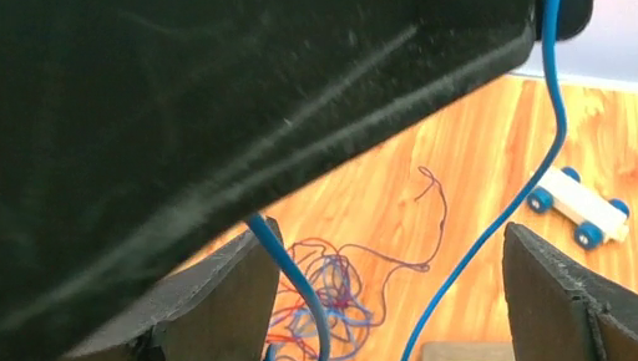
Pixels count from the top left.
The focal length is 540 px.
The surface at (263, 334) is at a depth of 5.3 in.
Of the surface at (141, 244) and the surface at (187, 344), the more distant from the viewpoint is the surface at (187, 344).
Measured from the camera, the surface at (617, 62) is 29.3 in away.
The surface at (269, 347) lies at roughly 20.1 in from the camera.
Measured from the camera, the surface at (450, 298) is 20.4 in away.
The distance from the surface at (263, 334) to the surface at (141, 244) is 3.9 in.
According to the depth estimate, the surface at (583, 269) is 4.0 in from the camera.
